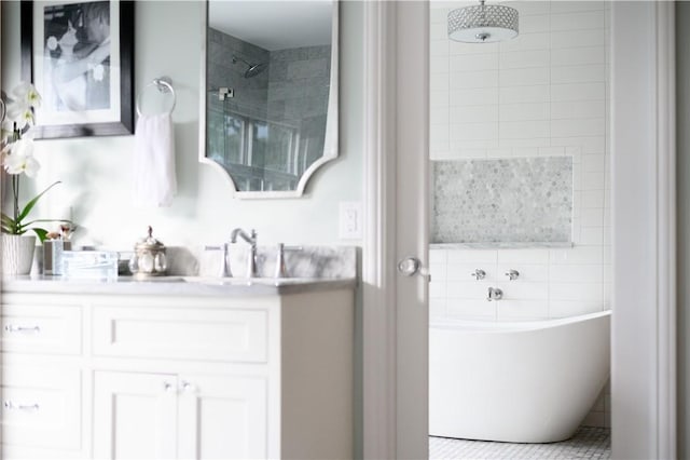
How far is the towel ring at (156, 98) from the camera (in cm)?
292.8
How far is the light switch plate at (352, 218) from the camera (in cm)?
269.9
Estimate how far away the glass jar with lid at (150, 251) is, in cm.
283.8
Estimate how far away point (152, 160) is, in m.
2.879
